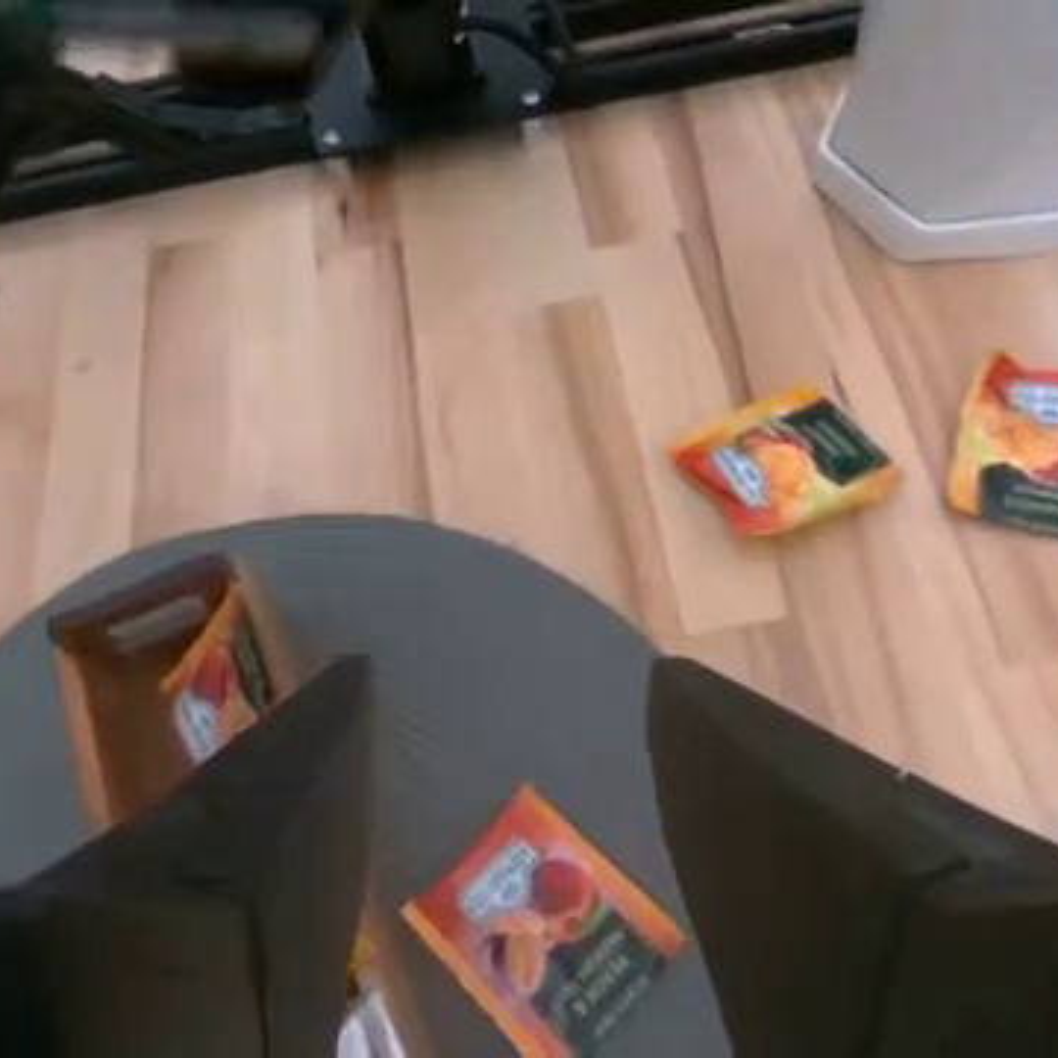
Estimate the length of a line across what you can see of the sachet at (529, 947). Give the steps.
Physical span ~ 6.6 cm
Edges: (477, 1002), (612, 863)
Span in the image = sqrt((612 - 477)**2 + (1002 - 863)**2) = 194 px
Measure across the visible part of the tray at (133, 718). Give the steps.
Physical span ~ 7.8 cm
Edges: (74, 726), (273, 640)
Span in the image = sqrt((273 - 74)**2 + (726 - 640)**2) = 217 px
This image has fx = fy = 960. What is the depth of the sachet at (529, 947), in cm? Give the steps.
Depth = focal length * physical span / span in the image = 960 * 6.6 / 194 = 32.7 cm
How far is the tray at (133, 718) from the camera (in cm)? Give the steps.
Depth = focal length * physical span / span in the image = 960 * 7.8 / 217 = 34.5 cm
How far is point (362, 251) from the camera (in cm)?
49.4
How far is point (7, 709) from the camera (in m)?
0.401
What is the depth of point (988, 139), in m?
0.376
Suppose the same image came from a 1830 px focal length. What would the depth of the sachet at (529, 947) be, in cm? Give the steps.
Depth = focal length * physical span / span in the image = 1830 * 6.6 / 194 = 62.3 cm
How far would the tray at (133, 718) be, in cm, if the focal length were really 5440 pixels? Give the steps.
Depth = focal length * physical span / span in the image = 5440 * 7.8 / 217 = 195.5 cm
